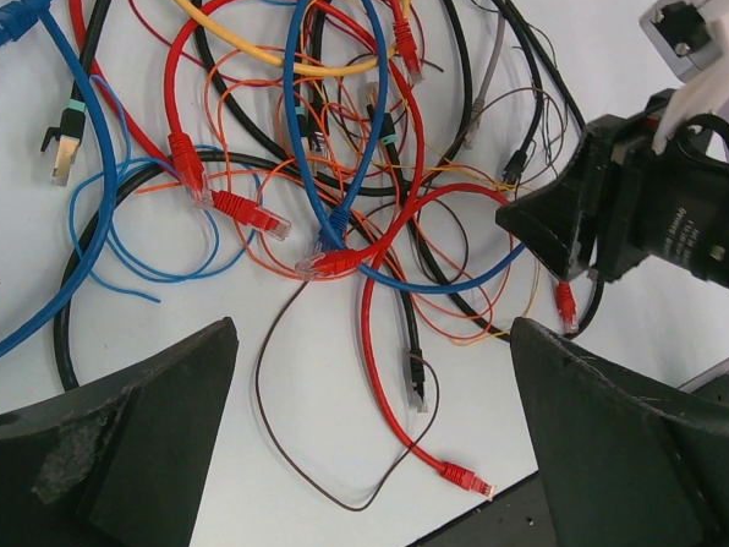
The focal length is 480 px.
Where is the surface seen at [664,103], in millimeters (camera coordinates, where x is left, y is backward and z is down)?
(-165, -255, -93)

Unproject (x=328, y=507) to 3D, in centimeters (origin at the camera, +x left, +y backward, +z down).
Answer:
(2.2, -29.7, 14.6)

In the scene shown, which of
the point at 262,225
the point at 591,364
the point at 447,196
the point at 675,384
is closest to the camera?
the point at 591,364

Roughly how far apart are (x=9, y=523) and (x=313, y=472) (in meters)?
0.251

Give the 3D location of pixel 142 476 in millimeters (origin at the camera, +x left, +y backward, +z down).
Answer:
(42, -91, 39)

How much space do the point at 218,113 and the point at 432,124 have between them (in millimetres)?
171

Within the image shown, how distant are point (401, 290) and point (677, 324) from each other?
36.7 cm

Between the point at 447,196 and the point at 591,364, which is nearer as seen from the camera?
the point at 591,364

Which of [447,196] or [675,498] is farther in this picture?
[447,196]

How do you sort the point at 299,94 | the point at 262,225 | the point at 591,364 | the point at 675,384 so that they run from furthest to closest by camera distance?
the point at 675,384, the point at 299,94, the point at 262,225, the point at 591,364

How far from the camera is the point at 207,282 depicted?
0.278 metres

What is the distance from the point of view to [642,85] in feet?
1.750

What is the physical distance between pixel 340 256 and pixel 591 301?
11.03 inches

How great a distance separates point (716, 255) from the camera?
0.743 ft

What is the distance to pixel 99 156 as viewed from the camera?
10.16 inches

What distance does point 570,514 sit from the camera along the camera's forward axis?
4.09 inches

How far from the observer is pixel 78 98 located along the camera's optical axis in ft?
0.811

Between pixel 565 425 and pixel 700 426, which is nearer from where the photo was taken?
pixel 700 426

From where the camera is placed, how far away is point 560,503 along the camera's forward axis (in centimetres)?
10.9

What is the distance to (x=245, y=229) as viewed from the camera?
0.958 feet

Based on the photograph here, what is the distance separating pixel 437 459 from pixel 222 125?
0.866 ft

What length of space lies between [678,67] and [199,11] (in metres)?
0.255

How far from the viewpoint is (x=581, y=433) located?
0.097 m
